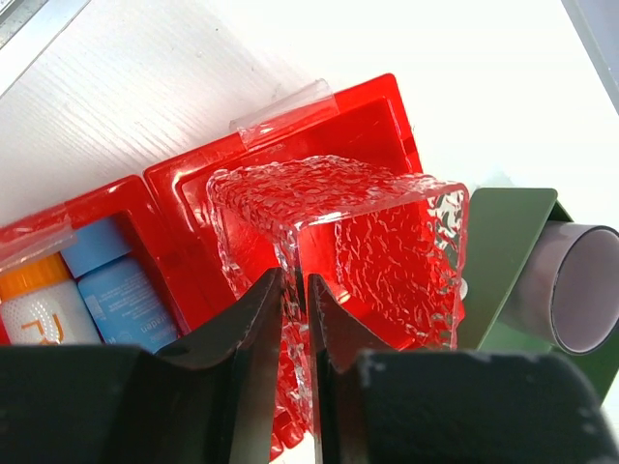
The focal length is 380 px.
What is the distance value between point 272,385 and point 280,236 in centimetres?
4.6

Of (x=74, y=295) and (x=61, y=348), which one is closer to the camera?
(x=61, y=348)

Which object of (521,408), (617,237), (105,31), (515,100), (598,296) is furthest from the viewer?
(515,100)

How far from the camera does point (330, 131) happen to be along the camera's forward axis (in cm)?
20.7

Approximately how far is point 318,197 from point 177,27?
13.7 centimetres

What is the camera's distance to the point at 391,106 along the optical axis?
18.4cm

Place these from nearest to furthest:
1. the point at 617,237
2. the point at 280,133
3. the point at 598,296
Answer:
the point at 280,133, the point at 617,237, the point at 598,296

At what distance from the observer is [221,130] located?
220 mm

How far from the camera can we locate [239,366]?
6.7 cm

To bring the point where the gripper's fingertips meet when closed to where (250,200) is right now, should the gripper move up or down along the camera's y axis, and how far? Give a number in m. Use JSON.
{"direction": "up", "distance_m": 0.031}

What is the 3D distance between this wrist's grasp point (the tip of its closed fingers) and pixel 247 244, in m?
0.041

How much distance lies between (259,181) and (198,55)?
0.314 ft

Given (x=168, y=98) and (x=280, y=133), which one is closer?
(x=280, y=133)

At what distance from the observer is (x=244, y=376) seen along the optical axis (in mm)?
70

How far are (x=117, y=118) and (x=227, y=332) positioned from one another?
0.160 m

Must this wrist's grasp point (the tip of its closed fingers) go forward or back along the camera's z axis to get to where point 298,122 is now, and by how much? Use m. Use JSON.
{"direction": "forward", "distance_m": 0.021}

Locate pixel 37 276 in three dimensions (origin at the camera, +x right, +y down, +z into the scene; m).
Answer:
(-0.116, 0.017, 0.161)

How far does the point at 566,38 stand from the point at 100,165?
39.1 centimetres

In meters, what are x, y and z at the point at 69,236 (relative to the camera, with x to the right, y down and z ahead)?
(-0.098, 0.000, 0.155)

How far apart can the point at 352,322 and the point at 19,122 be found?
0.188 metres

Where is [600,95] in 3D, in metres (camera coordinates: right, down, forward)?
(0.285, -0.138, 0.366)

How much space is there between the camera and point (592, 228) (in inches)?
9.48

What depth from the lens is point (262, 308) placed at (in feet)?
0.335

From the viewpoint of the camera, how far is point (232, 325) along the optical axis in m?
0.090

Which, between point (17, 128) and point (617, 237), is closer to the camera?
point (17, 128)

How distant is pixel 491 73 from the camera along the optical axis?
0.991ft

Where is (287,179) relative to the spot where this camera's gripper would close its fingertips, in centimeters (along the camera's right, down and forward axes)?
(-0.4, -4.2, 1.8)
